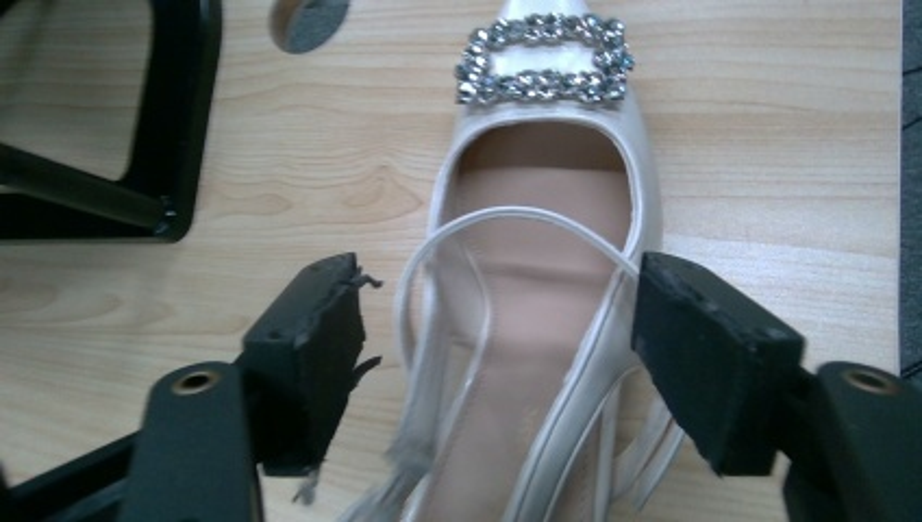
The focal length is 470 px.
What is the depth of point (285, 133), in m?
0.23
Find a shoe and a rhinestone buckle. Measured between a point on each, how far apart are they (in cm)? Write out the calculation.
Shoe: at (520, 362), depth: about 17.7 cm
Rhinestone buckle: at (596, 88), depth: about 14.5 cm
Difference in the image plane: about 9.3 cm
Depth difference = 17.7 - 14.5 = 3.2 cm
Distance = sqrt(difference in the image plane^2 + depth difference^2) = sqrt(9.3^2 + 3.2^2) = 9.8 cm
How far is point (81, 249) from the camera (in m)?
0.26
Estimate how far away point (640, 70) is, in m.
0.19
